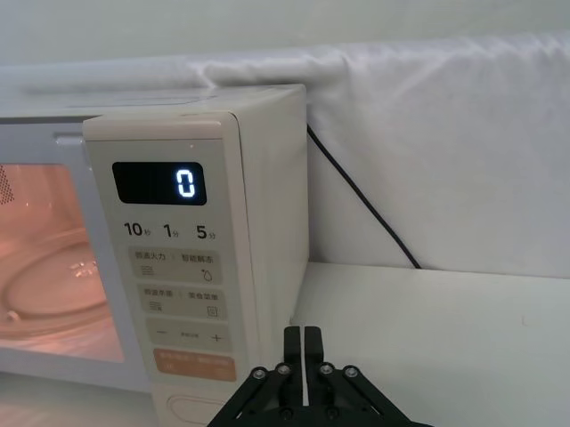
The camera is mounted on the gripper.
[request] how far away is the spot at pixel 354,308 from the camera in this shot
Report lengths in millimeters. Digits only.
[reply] 424
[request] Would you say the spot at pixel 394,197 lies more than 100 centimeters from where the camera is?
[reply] No.
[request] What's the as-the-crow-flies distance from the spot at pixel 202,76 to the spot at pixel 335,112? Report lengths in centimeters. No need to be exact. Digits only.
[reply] 17
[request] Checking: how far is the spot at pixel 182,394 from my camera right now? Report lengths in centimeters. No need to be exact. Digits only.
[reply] 25
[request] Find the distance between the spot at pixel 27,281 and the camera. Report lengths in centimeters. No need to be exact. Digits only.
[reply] 41
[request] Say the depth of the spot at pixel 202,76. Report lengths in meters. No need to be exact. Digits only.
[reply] 0.44
